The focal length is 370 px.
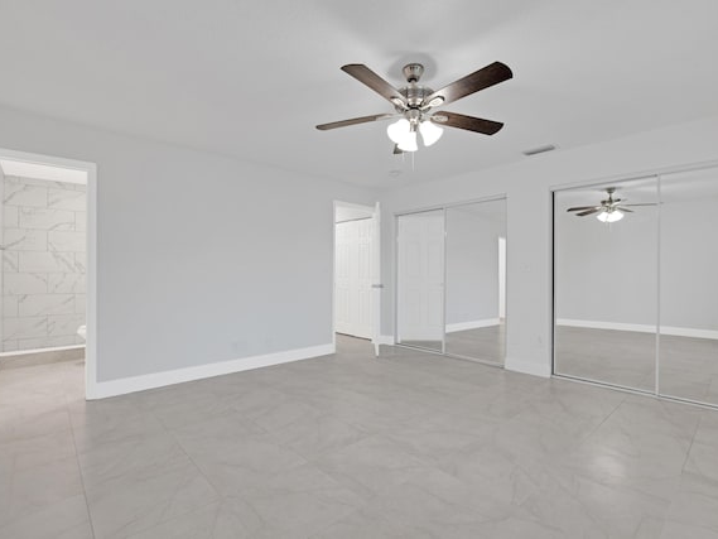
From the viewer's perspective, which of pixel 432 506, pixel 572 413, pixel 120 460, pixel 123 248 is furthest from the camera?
pixel 123 248

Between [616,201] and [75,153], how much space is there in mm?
5708

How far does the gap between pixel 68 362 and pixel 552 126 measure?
6770mm

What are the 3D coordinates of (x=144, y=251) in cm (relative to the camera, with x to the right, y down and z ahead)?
(-230, -19, 408)

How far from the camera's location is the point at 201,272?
177 inches

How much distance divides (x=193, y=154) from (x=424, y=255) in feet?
12.0

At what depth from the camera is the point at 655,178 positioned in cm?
380

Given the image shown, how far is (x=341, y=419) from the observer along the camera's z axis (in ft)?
10.5

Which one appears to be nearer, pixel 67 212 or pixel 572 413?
pixel 572 413

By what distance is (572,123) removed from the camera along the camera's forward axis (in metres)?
3.55

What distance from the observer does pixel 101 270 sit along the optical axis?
12.5 feet

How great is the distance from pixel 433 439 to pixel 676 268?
3.17 meters

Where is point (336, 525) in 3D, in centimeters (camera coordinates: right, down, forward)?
(-11, 128, 187)

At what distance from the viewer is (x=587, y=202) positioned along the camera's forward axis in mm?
4346

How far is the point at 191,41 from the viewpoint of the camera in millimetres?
2339

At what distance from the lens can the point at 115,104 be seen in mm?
3250

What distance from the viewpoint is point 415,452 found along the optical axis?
2608 millimetres

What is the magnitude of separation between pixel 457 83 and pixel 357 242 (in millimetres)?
5059

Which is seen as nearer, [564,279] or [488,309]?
[564,279]

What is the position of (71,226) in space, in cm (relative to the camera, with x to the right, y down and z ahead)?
(-441, -66, 585)

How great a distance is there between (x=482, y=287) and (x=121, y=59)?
5.57m

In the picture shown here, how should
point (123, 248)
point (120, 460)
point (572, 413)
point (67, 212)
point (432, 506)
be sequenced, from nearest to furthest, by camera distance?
point (432, 506) < point (120, 460) < point (572, 413) < point (123, 248) < point (67, 212)

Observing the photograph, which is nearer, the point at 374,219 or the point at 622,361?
the point at 622,361
